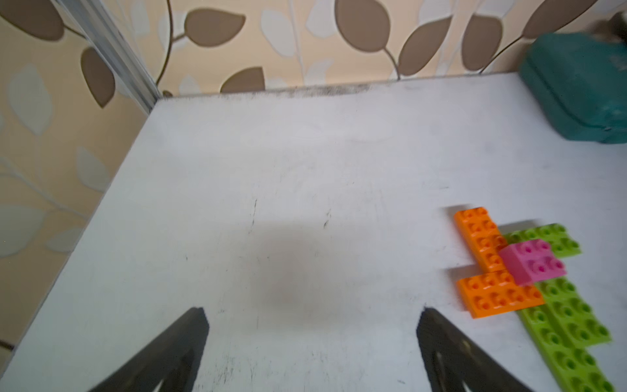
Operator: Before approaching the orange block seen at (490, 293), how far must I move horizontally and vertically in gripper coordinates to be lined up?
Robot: Right by 16.3cm / down by 7.6cm
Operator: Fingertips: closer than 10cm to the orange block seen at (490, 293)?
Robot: No
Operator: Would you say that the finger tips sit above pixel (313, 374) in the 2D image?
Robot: Yes
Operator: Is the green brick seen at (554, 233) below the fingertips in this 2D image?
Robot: No
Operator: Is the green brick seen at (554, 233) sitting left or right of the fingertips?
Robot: Right
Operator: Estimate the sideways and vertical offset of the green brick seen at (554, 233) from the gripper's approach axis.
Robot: Right by 24.9cm / down by 4.6cm
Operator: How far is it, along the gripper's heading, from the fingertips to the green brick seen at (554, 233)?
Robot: 12.1cm
